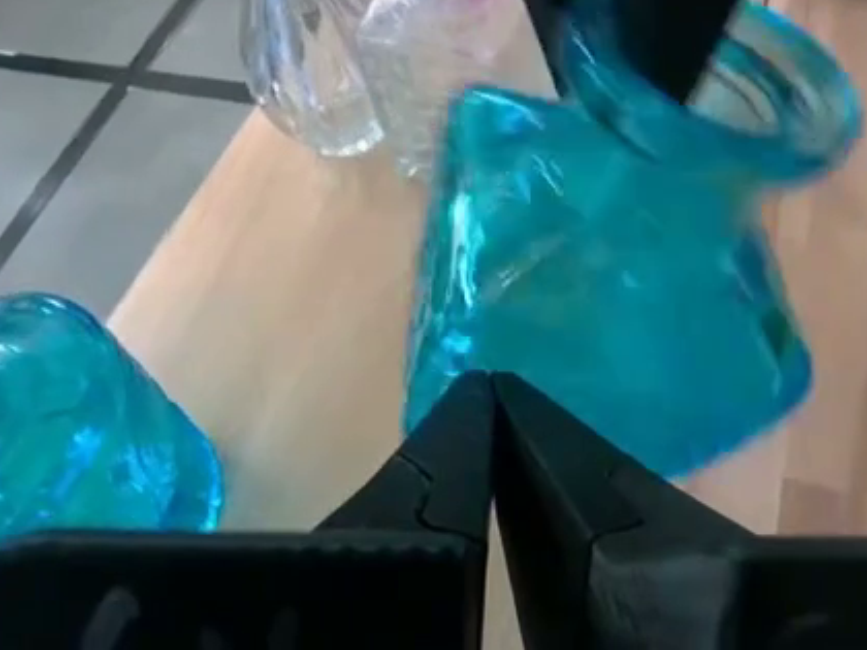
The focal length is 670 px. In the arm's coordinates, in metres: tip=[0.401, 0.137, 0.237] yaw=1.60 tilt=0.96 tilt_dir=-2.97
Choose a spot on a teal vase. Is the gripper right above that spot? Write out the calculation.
Teal vase: pixel (3, 432)
Going straight down, the gripper lands at: (565, 619)
Error right in the image ≈ -0.105 m
Error up in the image ≈ 0.007 m
Image right, in the arm's axes = (cos(yaw), sin(yaw)) = (cos(1.60), sin(1.60)) = (-0.029, 1.000)
Image up, in the arm's axes = (-sin(yaw), cos(yaw)) = (-1.000, -0.029)
Move = error right × image right + error up × image up = -0.105 × (-0.029, 1.000) + 0.007 × (-1.000, -0.029) = (-0.004, -0.105) m
Goal = tip + move = (0.401, 0.137) + (-0.004, -0.105) = (0.397, 0.032) m
Distance to move = √((-0.004)² + (-0.105)²) = 0.105 m
Lined up (within 0.02 m)? 0.105 ≥ 0.02, so no
